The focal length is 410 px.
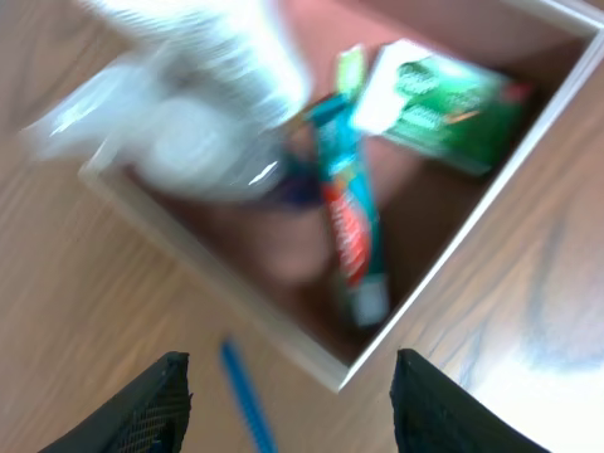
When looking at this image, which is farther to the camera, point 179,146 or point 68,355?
point 68,355

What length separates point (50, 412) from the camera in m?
0.34

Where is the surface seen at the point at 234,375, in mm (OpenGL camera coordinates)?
(-50, -109, -297)

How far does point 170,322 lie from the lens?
1.030ft

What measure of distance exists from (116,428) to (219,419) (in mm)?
266

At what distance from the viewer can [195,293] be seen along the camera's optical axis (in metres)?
0.31

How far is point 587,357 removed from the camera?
0.24m

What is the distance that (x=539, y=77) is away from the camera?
0.735ft

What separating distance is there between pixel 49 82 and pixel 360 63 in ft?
0.94

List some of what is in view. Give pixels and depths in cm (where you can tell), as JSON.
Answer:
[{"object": "thin blue stick", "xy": [247, 403], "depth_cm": 29.2}, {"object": "teal-and-red toothpaste tube", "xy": [351, 233], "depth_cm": 26.2}, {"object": "green packet", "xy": [437, 93], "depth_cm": 24.7}, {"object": "container", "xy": [473, 215]}]

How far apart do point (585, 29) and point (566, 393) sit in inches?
7.70

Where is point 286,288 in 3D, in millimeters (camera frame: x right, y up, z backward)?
(-12, -44, -291)

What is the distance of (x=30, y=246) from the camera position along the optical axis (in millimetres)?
356

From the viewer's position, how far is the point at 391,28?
0.929 feet

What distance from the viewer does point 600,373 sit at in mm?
241

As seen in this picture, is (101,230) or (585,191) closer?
(585,191)

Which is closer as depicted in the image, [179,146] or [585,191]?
[179,146]

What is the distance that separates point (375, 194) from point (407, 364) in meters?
0.20
